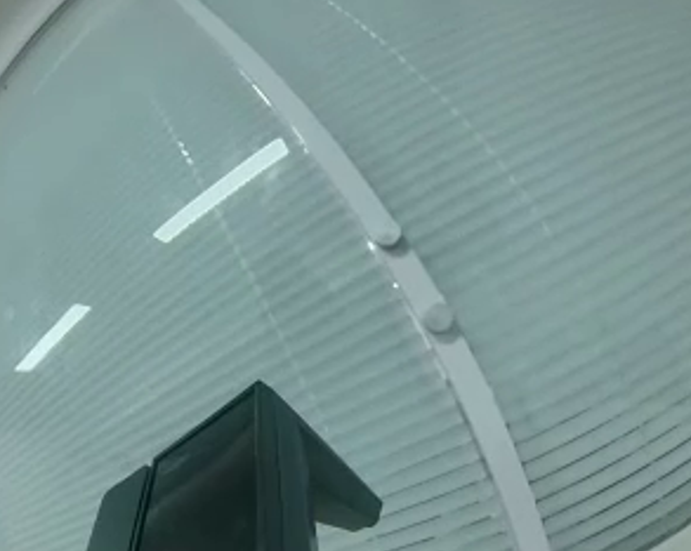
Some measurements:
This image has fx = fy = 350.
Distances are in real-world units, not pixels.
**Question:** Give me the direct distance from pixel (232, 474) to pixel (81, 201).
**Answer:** 0.671 metres

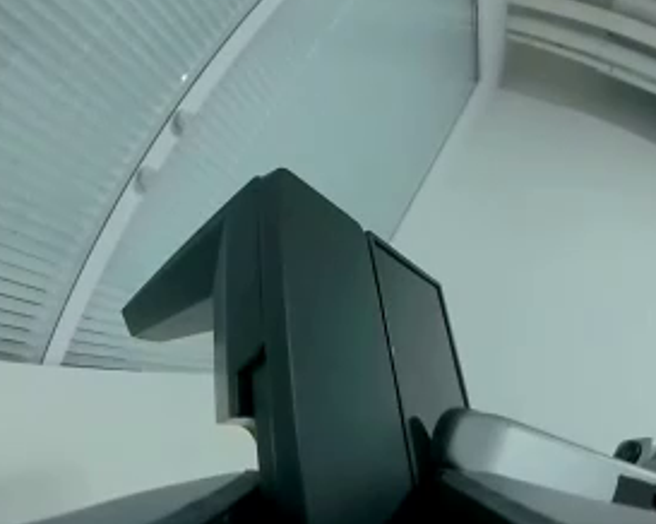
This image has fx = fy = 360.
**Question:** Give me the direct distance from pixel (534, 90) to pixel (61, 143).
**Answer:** 2.086 metres

